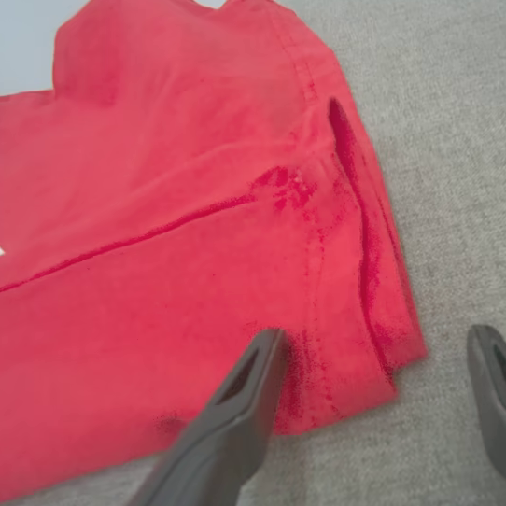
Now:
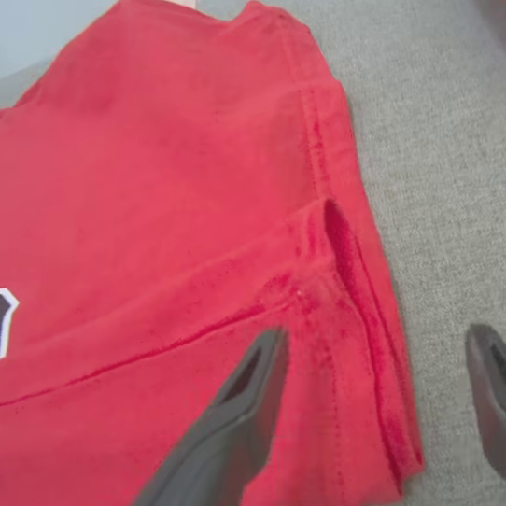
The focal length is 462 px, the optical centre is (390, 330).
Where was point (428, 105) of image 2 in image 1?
out of view
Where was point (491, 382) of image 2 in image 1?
on the gripper
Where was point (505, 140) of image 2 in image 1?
out of view
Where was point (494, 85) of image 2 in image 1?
out of view
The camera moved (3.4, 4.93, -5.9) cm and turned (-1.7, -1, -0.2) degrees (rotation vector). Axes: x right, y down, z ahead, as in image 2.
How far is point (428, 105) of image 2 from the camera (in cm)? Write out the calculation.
In image 1: out of view, so can't triangulate
Depth by eye ≈ 15.9 cm
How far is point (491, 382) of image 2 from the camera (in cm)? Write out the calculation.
In image 1: it moves with the camera, so can't triangulate
Depth by eye ≈ 8.6 cm
